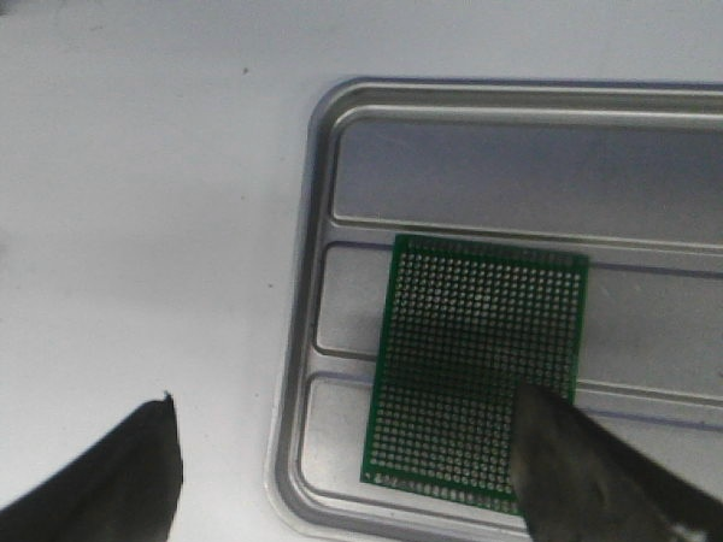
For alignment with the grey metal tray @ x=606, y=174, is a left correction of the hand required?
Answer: no
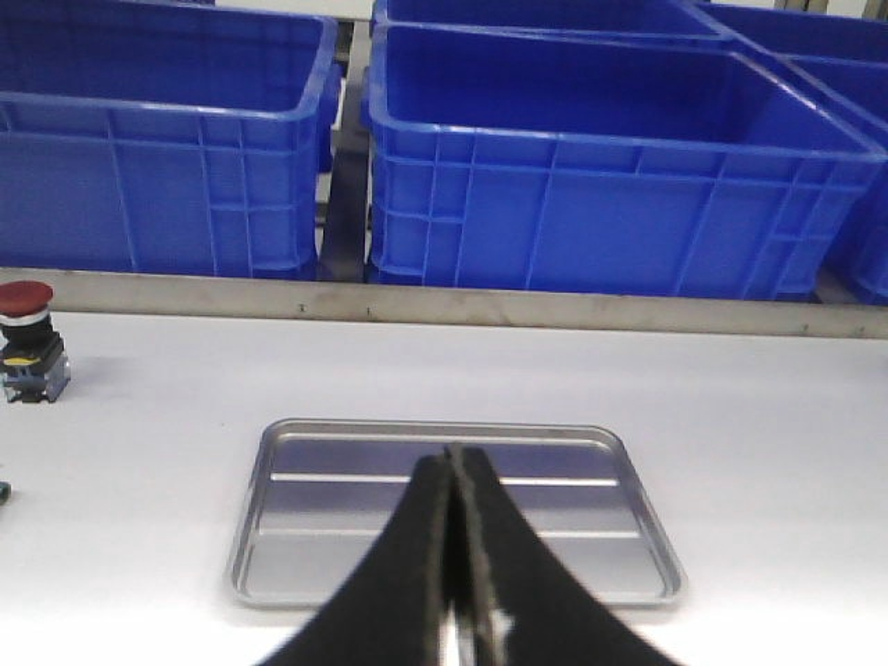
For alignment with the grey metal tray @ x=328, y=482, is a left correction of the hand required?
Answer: yes
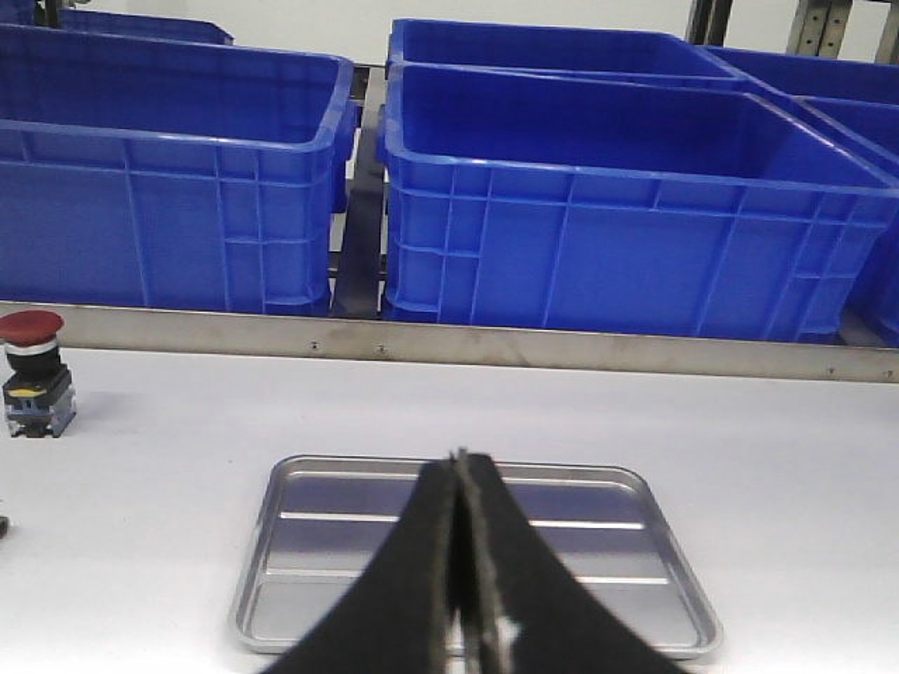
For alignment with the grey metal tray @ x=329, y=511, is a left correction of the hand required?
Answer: yes
